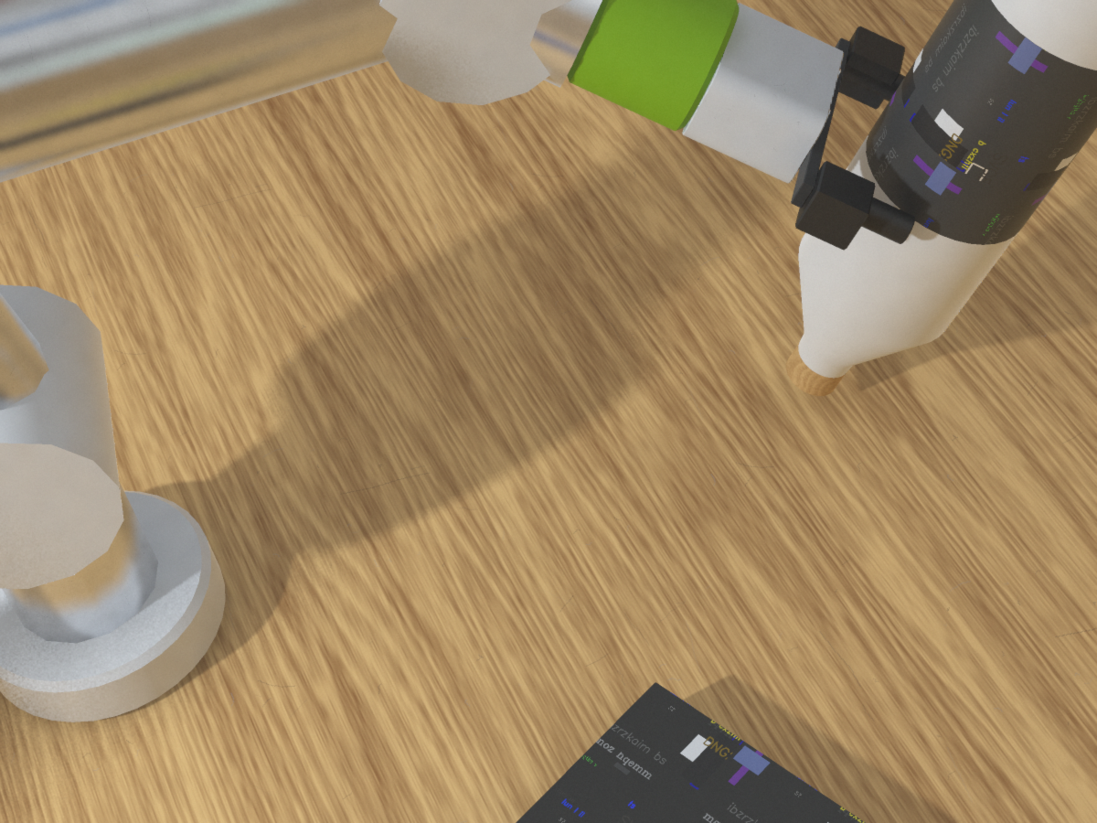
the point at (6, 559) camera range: 102 centimetres.
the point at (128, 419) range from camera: 125 centimetres.
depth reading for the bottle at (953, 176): 100 centimetres.
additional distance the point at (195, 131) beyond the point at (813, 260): 34 centimetres.
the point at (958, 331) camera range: 119 centimetres.
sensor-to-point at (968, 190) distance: 100 centimetres.
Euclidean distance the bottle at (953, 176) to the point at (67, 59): 40 centimetres.
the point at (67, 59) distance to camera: 91 centimetres.
